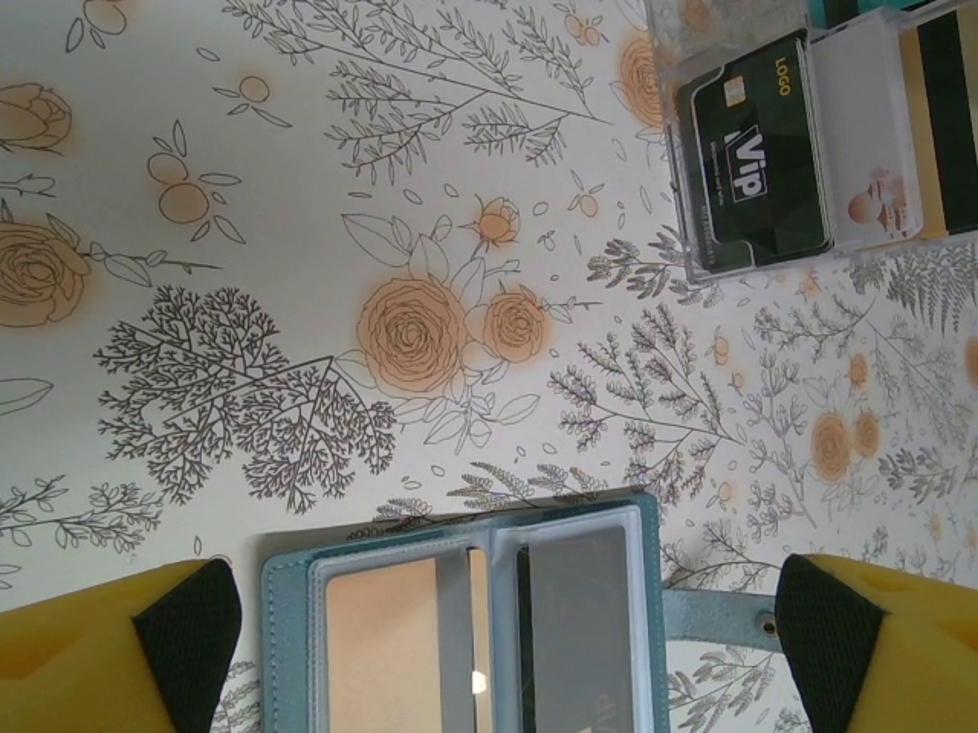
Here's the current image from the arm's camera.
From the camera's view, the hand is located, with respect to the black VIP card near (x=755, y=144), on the left.
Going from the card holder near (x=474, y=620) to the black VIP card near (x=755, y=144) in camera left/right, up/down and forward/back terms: 12.0 centimeters right, 18.0 centimeters up and 6.3 centimeters forward.
